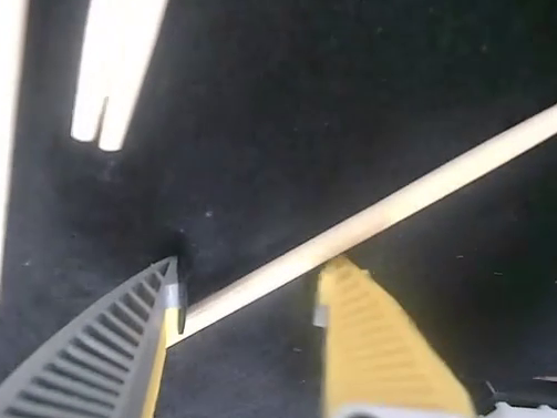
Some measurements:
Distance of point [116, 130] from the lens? 9.8 cm
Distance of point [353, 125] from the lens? 10.5 cm
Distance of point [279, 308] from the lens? 12.7 cm
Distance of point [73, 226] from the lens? 10.8 cm
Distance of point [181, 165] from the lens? 10.5 cm
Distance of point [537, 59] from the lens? 10.4 cm
